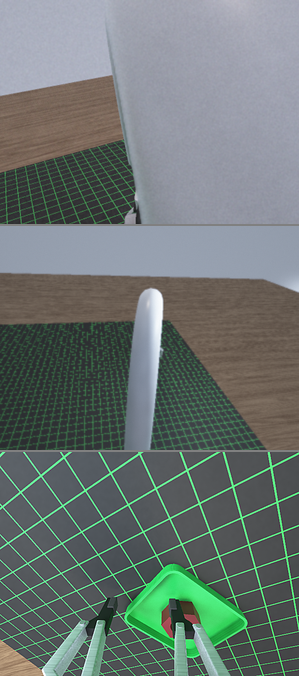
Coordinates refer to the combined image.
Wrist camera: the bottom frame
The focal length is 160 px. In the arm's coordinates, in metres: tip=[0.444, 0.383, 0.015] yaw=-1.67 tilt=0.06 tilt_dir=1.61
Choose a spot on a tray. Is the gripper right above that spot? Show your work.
Tray: at (184, 591)
Where the gripper would land: (143, 598)
Offset right in the image ≈ 0.044 m
Offset up in the image ≈ 0.004 m
Image right, in the arm's axes = (cos(yaw), sin(yaw)) = (cos(-1.67), sin(-1.67)) = (-0.099, -0.995)
Image up, in the arm's axes = (-sin(yaw), cos(yaw)) = (0.995, -0.099)
Move = offset right × image right + offset up × image up = 0.044 × (-0.099, -0.995) + 0.004 × (0.995, -0.099) = (0.000, -0.044) m
New position = tip + move = (0.444, 0.383) + (0.000, -0.044) = (0.444, 0.339) m
Distance to move = √(0.000² + (-0.044)²) = 0.044 m
Lined up (within 0.02 m)? 0.044 ≥ 0.02, so no
